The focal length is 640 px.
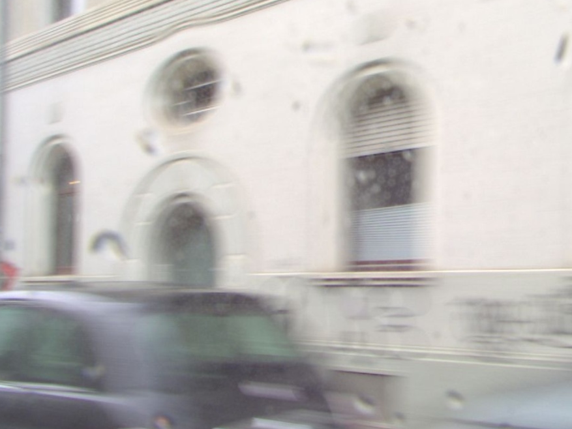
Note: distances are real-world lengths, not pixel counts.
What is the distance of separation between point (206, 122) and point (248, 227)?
1.57 meters

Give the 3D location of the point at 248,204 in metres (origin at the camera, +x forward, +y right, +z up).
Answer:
(7.90, -0.45, 0.11)

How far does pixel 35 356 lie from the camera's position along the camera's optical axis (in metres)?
3.11

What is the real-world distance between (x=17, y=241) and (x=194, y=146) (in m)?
4.52

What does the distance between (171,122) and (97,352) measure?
6830 millimetres

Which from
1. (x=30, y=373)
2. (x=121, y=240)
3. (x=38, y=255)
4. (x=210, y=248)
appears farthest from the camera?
(x=38, y=255)

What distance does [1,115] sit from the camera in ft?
40.2

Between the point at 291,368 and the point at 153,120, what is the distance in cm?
649

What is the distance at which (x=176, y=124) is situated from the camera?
934 cm

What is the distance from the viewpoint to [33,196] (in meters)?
11.5

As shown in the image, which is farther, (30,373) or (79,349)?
(30,373)

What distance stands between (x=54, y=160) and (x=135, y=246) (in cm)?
290

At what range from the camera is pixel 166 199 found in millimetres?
9040

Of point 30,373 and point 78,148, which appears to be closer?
point 30,373

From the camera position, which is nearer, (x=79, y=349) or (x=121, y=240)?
(x=79, y=349)

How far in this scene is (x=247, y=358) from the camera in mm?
3827

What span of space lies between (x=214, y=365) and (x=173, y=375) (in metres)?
0.34

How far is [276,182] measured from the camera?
7643mm

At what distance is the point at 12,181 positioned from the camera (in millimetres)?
12002

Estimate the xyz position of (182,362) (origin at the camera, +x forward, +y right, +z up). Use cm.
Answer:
(379, -59, -82)

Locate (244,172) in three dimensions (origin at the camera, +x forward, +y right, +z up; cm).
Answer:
(800, -50, 47)

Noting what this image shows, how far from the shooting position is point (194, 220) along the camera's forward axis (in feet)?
29.9

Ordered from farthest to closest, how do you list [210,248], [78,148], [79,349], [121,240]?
1. [78,148]
2. [121,240]
3. [210,248]
4. [79,349]
